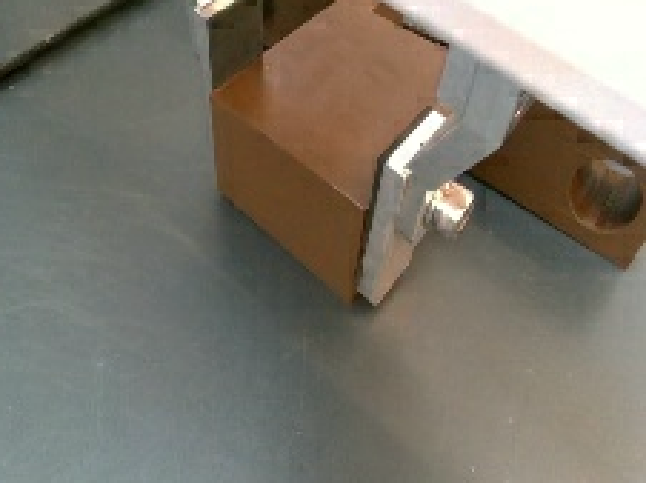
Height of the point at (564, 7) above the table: 8.0 cm.
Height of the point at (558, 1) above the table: 8.0 cm.
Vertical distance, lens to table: 10.4 cm.
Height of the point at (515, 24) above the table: 7.7 cm.
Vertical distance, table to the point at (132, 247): 0.0 cm.
